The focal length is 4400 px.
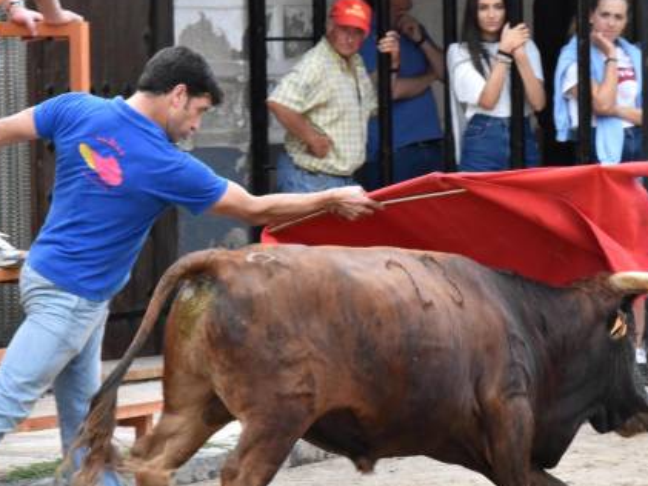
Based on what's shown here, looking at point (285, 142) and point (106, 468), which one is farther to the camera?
point (285, 142)

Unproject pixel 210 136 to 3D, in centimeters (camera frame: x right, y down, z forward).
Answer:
(-62, -58, 2402)

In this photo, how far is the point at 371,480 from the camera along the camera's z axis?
19.2m

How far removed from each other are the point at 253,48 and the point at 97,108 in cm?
914

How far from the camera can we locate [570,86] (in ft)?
74.2

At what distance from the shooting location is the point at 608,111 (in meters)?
22.4

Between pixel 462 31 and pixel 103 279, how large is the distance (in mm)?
8814

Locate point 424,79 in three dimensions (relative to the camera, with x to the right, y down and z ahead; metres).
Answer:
(0.54, -0.89, 23.84)

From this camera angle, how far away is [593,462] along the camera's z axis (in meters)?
19.8

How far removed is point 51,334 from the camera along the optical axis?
1486 cm

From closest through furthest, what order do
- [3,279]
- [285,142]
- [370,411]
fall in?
1. [370,411]
2. [3,279]
3. [285,142]

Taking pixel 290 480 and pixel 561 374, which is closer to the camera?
pixel 561 374

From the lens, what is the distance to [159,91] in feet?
48.3

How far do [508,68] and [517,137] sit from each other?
0.36 m

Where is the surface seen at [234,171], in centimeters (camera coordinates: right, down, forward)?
(-49, -39, 2411)

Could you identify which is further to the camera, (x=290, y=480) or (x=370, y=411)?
(x=290, y=480)

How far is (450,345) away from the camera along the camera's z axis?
14744 mm

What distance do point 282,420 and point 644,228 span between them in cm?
249

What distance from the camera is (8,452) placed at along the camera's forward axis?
19.7m

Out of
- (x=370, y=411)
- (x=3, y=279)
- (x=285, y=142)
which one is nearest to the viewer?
(x=370, y=411)

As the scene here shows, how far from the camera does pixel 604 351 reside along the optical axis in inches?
628

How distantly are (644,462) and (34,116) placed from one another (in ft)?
18.7

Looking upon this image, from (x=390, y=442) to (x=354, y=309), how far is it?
610mm
